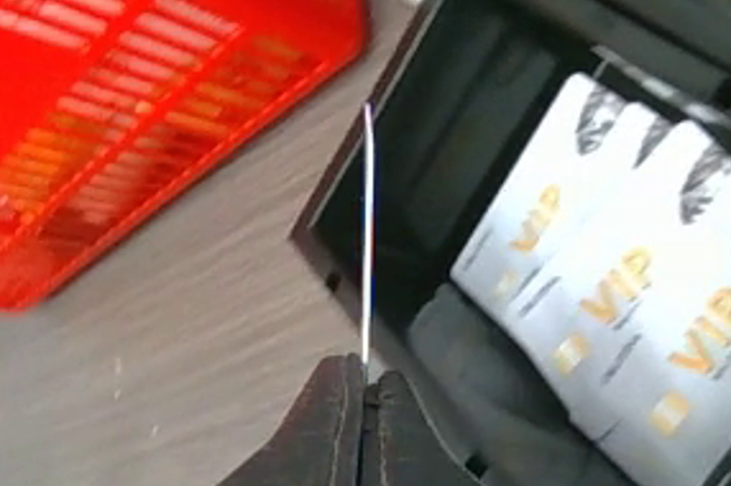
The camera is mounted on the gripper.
Seen from the camera, the white credit card at <594, 136> lies at a depth of 33.0 centimeters.
The longest side of the white credit card at <594, 136> is approximately 8.5 centimeters.
